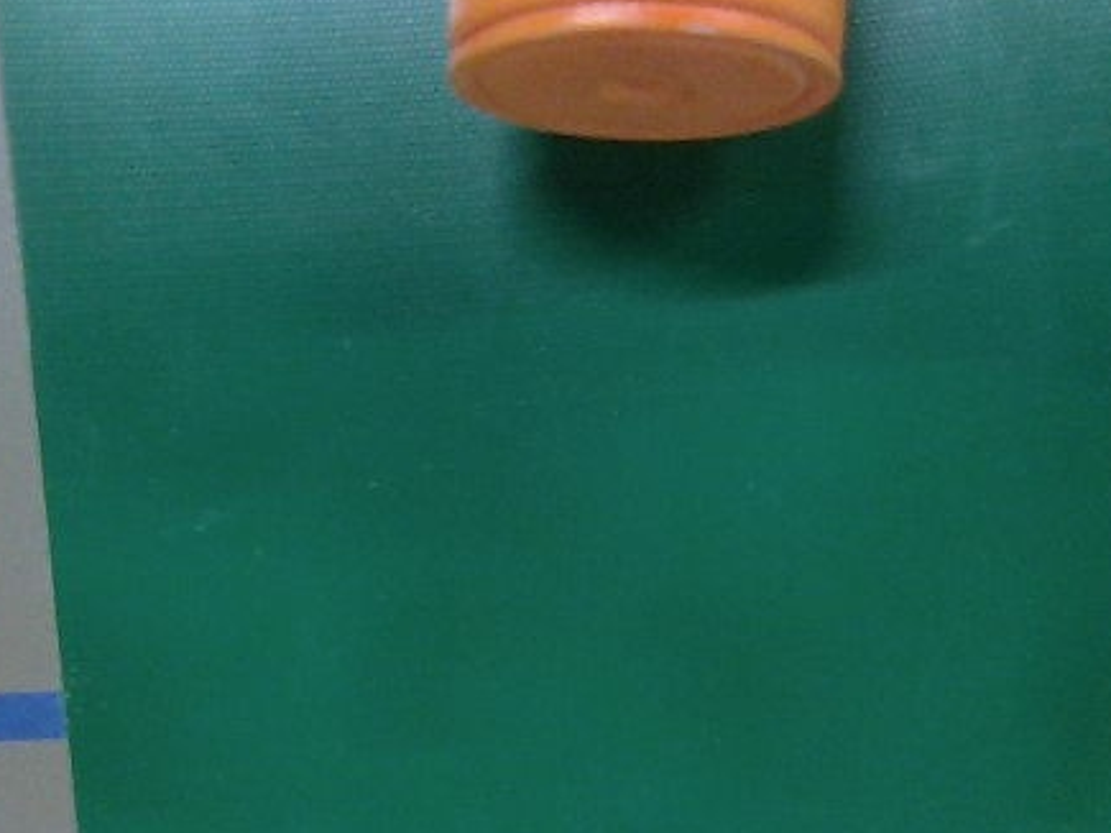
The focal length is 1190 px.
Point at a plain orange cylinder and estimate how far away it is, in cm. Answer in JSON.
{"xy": [609, 16], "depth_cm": 12.1}
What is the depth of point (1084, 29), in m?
0.153
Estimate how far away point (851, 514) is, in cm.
15.9
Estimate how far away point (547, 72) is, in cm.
13.2
